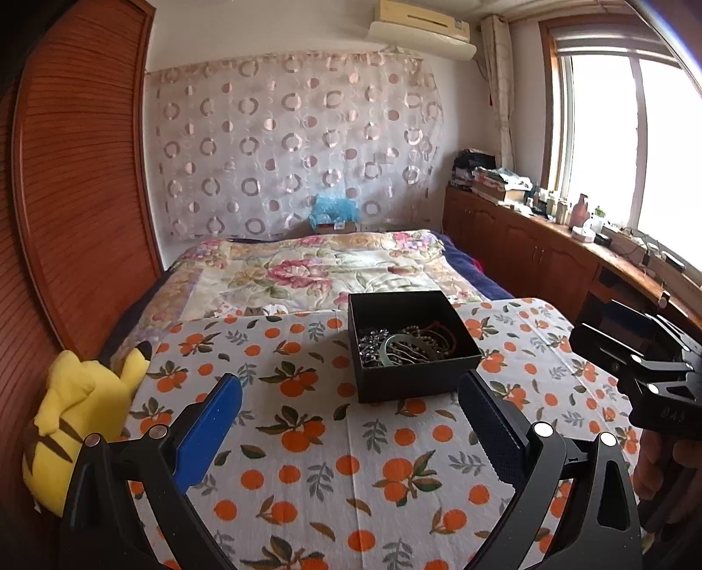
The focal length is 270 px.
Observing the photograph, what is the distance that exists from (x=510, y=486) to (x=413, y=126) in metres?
2.233

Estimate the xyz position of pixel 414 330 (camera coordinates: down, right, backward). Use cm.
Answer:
(4.3, 8.5, -34.9)

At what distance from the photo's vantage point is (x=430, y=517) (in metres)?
0.160

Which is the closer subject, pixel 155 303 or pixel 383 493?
pixel 383 493

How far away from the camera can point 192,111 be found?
1373 millimetres

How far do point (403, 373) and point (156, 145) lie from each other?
7.541 feet

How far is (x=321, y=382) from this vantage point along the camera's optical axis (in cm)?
28.9

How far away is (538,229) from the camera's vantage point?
122.6 centimetres

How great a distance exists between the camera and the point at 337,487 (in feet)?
0.615

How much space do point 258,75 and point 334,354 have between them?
207.0cm

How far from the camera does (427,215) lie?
2173 mm

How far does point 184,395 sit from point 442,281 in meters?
1.026

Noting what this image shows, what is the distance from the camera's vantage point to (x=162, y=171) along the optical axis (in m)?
1.541

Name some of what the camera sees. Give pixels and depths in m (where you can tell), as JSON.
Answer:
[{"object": "green bangle", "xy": [405, 348]}, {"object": "black open box", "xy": [412, 376], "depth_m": 0.247}, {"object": "yellow plush toy", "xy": [83, 412]}, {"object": "floral quilt", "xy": [316, 272], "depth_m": 1.130}, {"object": "wooden counter", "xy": [548, 245], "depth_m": 1.169}, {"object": "orange-print cloth", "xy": [306, 438], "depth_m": 0.228}]

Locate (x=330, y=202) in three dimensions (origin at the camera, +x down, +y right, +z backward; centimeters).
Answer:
(-74.5, -15.8, -200.1)

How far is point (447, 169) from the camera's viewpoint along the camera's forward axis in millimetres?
2014

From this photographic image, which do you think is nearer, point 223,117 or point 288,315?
point 288,315

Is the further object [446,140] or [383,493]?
[446,140]
